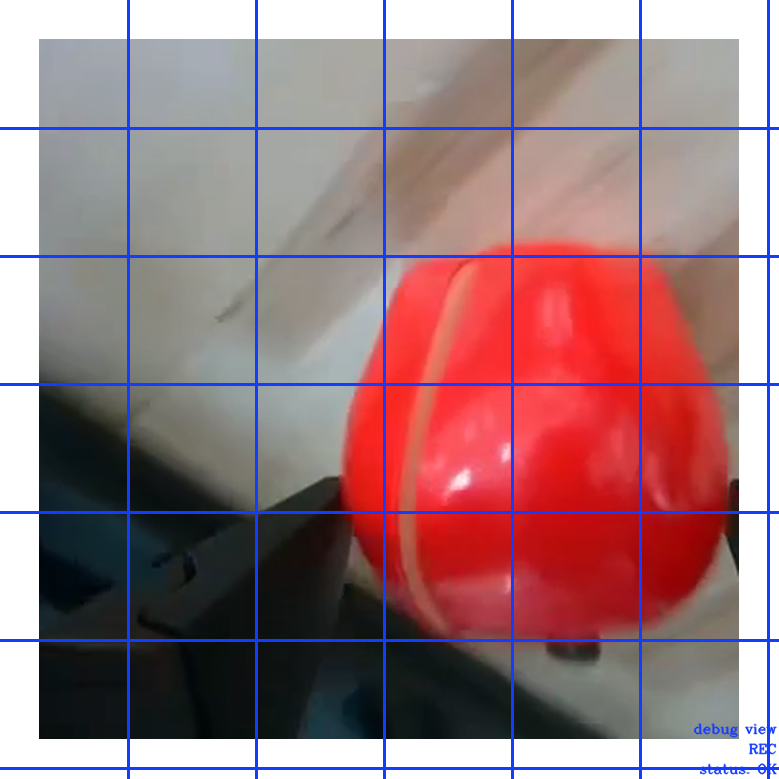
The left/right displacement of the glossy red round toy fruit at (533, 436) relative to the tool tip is 0.3 cm left.
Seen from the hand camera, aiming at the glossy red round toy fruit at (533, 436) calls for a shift up.
